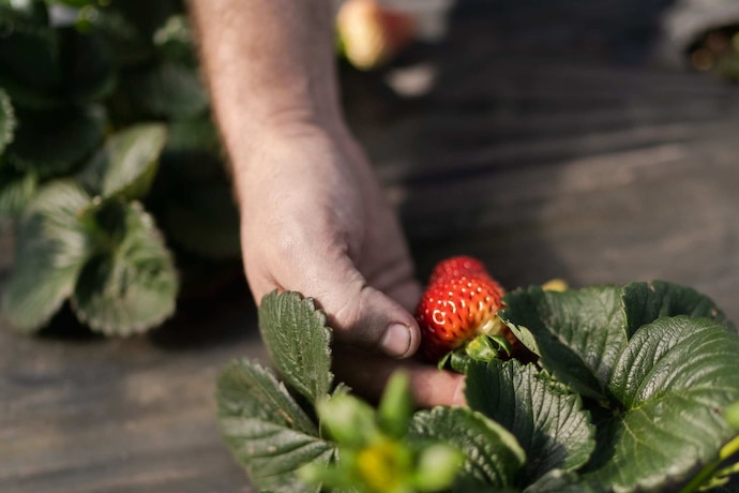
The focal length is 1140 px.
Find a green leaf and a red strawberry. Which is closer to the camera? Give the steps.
Green leaf: at (670, 402), depth ≈ 33.6 cm
Red strawberry: at (458, 308), depth ≈ 37.9 cm
Compare the depths: 33.6 < 37.9
Closer: green leaf
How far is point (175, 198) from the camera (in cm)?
53.1
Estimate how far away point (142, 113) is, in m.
0.556
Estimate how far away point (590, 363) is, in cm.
36.3
